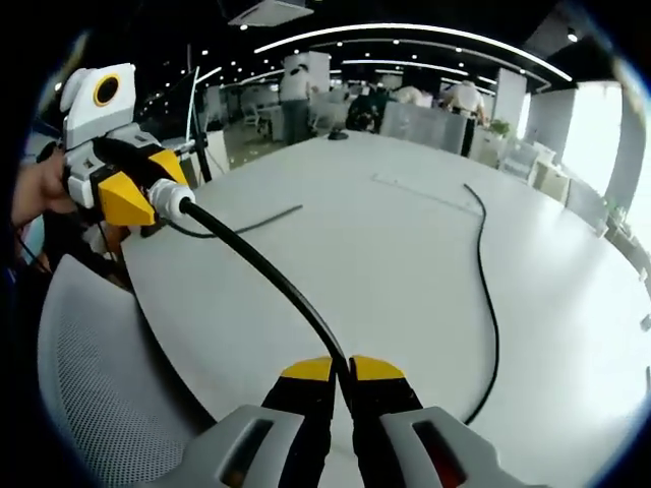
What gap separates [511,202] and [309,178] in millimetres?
638

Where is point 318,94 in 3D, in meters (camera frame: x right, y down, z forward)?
(-0.272, -2.663, 2.882)

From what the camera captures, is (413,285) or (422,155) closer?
(413,285)

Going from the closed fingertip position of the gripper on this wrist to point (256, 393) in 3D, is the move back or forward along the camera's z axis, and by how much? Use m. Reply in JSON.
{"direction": "forward", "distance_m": 0.047}

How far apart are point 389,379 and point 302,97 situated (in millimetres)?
3846

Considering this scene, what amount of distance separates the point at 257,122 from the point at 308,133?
152.7 centimetres

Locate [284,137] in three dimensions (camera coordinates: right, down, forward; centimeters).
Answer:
(-92.1, -208.8, 342.7)

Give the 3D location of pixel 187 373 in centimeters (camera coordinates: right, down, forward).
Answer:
(-17.0, 14.0, 17.5)

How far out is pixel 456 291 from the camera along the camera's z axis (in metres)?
0.269

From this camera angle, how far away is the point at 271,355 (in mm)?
207

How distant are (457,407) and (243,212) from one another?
0.488m

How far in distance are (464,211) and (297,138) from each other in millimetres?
3554

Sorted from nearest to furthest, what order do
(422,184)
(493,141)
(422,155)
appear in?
(422,184), (422,155), (493,141)

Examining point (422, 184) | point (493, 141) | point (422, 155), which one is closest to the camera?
point (422, 184)

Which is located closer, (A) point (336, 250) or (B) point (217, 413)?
(B) point (217, 413)

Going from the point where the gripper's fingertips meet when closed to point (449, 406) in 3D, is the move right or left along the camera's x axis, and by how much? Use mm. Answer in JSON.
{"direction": "right", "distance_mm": 113}

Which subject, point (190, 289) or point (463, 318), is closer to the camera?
point (463, 318)

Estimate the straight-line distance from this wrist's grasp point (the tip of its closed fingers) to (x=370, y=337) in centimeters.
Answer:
11.1

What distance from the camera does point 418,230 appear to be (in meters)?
0.377

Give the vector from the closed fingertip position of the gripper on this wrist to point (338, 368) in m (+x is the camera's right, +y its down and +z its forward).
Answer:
(-0.002, -0.001, -0.025)

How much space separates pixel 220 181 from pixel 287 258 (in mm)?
444

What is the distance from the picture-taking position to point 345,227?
38.2cm

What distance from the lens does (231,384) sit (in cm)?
17.6

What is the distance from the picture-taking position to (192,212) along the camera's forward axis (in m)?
0.093

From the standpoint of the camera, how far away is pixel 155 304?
241mm

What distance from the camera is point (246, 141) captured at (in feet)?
12.583

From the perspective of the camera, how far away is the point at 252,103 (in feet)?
12.962
